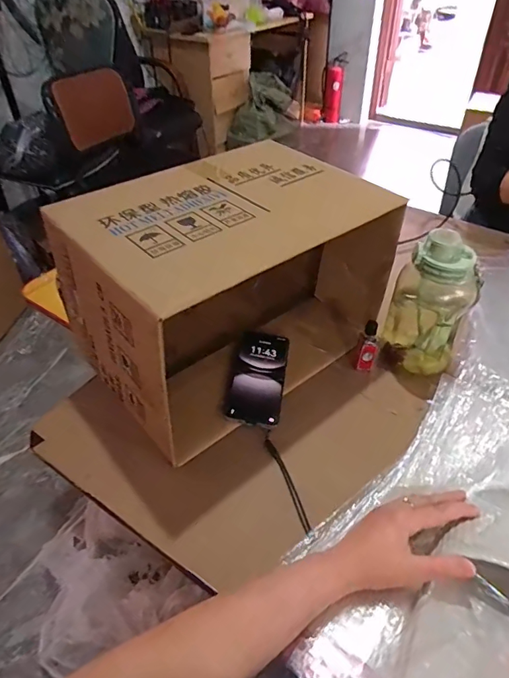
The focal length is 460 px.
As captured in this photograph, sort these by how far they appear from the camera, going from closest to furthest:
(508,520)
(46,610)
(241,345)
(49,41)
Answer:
(508,520) → (241,345) → (46,610) → (49,41)

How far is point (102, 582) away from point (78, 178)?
163.4cm

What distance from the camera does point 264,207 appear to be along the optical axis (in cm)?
57.9

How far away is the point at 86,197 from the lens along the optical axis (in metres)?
0.586

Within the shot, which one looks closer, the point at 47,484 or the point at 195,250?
the point at 195,250

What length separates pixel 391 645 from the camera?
1.378 ft

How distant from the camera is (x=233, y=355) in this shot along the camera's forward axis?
684 mm

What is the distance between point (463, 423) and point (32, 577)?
43.04 inches

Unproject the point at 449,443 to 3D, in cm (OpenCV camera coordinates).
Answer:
(23.3, 12.5, 54.9)

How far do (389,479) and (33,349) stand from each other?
1577 millimetres

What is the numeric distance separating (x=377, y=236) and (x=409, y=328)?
16.5 centimetres

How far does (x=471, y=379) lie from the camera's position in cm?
57.1

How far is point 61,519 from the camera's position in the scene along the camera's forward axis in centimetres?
117.1

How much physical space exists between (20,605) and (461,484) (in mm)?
1079

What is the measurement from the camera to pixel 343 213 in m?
0.640

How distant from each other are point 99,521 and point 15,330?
3.086 feet

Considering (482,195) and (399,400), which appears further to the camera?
(482,195)

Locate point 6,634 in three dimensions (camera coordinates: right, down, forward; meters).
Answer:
(-0.566, 0.675, 1.047)

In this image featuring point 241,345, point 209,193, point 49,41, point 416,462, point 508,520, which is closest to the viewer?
point 508,520

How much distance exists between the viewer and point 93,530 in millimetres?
1178

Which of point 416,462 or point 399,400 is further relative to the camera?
point 399,400

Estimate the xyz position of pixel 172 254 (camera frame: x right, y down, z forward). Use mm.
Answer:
(-89, -91, 497)

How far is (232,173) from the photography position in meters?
0.655
